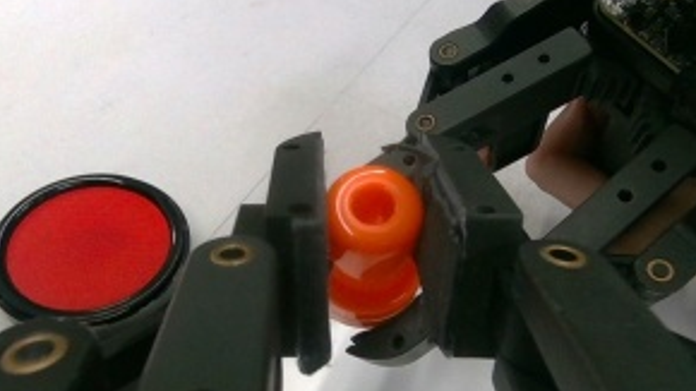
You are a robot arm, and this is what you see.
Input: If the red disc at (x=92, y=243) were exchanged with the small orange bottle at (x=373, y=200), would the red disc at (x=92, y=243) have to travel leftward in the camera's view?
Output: No.
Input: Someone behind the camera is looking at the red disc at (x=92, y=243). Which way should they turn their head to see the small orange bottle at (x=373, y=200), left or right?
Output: Right.
